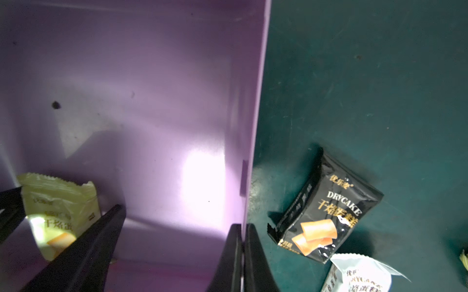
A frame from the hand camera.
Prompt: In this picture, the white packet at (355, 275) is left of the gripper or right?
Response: right

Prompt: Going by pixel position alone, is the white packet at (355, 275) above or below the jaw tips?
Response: below

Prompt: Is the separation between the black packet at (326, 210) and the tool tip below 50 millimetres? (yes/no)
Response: no

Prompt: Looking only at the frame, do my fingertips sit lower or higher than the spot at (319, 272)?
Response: higher

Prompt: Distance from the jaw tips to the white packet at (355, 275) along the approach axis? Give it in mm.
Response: 12 millimetres

